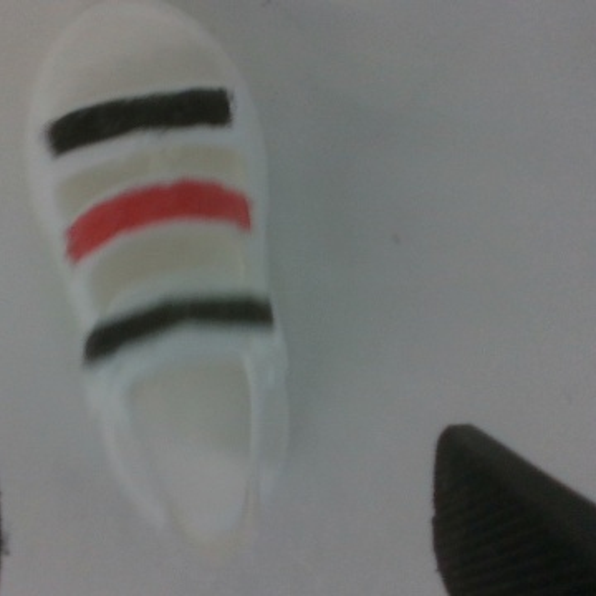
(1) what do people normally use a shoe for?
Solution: it's worn on the foot to protect it while walking.
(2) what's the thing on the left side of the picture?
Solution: it's a white shoe with two black stripes and a red one across it.
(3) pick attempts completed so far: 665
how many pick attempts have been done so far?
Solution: 665 pick attempts
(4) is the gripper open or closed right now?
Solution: looks open
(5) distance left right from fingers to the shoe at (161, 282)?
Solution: left by 1.2 centimeters
